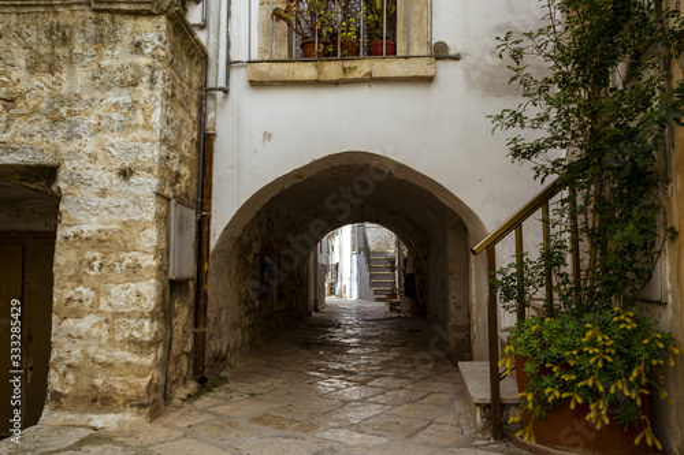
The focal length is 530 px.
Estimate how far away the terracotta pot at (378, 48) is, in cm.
419.1
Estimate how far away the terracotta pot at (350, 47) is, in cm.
419.9
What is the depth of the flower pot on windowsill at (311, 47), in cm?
417.2
